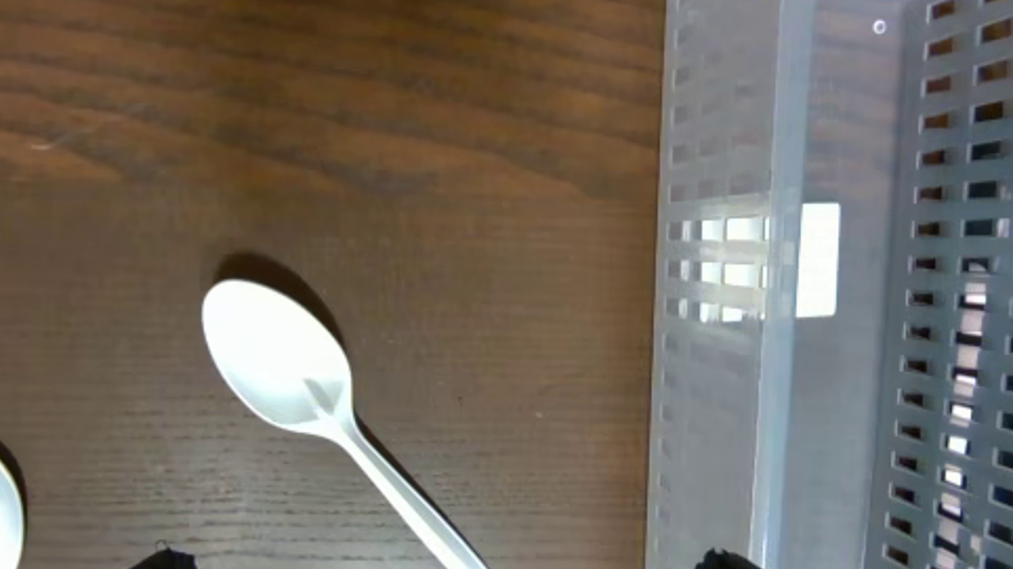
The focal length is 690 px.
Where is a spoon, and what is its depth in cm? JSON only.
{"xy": [278, 355], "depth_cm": 23.5}
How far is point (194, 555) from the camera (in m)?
0.250
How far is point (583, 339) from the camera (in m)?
0.264
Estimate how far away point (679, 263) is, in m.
0.243
